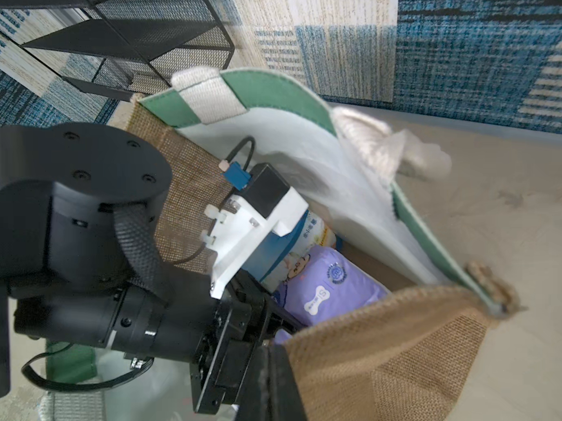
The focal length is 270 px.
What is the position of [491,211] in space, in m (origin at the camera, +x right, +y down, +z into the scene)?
(0.229, 0.001, 0.309)

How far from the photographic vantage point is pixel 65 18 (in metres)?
0.54

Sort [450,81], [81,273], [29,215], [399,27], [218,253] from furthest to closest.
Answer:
[450,81]
[399,27]
[218,253]
[81,273]
[29,215]

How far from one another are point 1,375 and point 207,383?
10.3 cm

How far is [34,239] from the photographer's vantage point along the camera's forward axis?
4.76 inches

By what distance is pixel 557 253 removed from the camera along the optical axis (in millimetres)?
280

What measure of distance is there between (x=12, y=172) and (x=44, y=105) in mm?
644

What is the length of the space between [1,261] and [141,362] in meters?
0.12

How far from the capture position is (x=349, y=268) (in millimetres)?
241

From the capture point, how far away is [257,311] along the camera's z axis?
192 mm

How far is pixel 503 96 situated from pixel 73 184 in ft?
1.38

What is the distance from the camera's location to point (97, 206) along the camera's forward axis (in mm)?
119

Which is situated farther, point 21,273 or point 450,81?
point 450,81

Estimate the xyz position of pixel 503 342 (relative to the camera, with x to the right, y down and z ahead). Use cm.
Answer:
(21.0, 11.7, 27.0)

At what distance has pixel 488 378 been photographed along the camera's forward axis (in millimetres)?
264

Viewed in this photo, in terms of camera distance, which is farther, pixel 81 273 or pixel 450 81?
pixel 450 81

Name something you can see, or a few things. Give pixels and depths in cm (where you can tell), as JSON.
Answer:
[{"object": "deeper blue pack", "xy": [276, 252]}, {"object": "lilac tissue pack", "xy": [331, 290], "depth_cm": 23.7}]

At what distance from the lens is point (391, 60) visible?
349 millimetres
